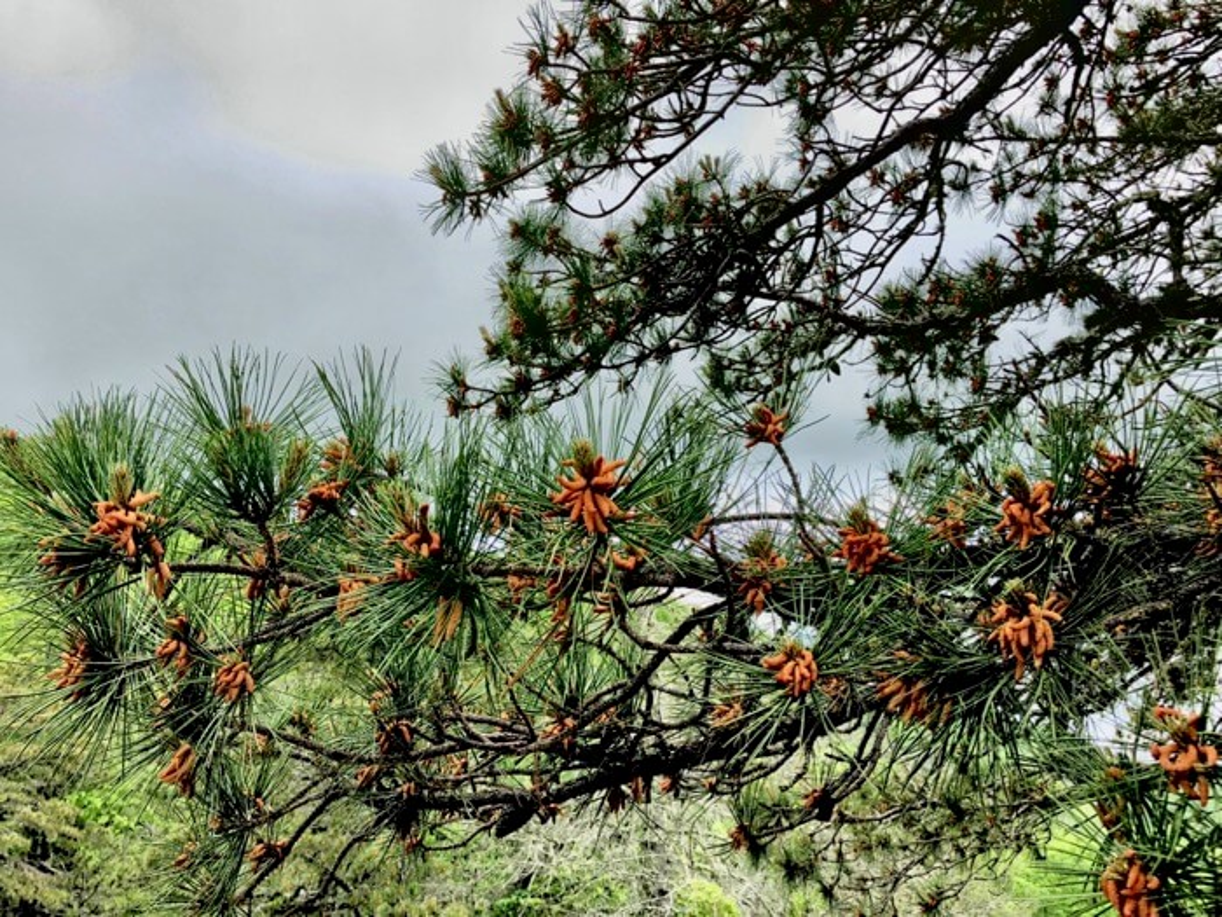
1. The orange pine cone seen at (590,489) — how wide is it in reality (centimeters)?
5.2
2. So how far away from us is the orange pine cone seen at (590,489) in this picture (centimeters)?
74.2
